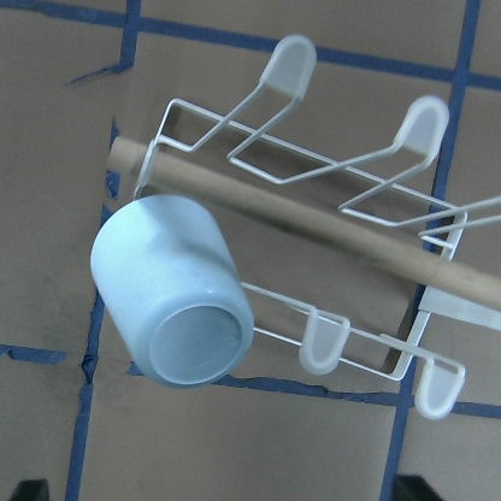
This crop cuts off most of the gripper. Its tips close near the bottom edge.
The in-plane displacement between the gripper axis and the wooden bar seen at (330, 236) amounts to 5 centimetres right and 7 centimetres up.
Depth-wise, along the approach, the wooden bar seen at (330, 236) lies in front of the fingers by 8 centimetres.
